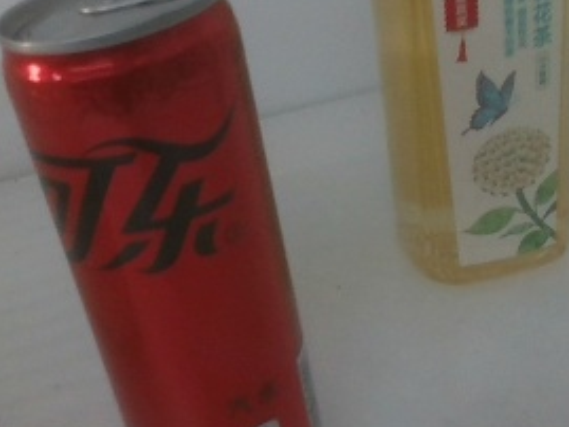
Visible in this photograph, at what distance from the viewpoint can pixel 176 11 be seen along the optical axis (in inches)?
7.87

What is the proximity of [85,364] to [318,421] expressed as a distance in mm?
103

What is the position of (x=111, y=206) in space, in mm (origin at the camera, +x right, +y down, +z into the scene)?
(-39, -2, 215)

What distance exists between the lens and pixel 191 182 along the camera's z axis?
0.216 metres

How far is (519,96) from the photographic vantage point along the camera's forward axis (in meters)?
0.317

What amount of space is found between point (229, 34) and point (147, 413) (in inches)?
4.14

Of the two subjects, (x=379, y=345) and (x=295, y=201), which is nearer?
(x=379, y=345)

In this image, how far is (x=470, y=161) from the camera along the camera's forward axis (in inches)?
13.06

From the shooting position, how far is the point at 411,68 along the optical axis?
319 millimetres

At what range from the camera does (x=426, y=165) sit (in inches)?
13.32

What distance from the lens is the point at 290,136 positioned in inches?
19.89

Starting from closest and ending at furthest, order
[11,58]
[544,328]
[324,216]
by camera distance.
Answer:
[11,58] → [544,328] → [324,216]

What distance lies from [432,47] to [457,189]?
55mm

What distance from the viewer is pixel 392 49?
32.3 centimetres

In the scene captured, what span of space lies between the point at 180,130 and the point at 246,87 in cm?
2.4

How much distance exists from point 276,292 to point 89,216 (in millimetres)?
57

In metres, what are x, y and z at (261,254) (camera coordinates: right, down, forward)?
(-0.006, 0.010, 0.241)

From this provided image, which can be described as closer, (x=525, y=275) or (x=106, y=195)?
(x=106, y=195)

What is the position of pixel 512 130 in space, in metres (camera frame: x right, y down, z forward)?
(0.077, -0.028, 0.325)

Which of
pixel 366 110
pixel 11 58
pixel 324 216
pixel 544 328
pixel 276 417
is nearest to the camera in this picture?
pixel 11 58

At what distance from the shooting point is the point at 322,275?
38.0 centimetres

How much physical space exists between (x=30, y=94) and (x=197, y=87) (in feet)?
0.116
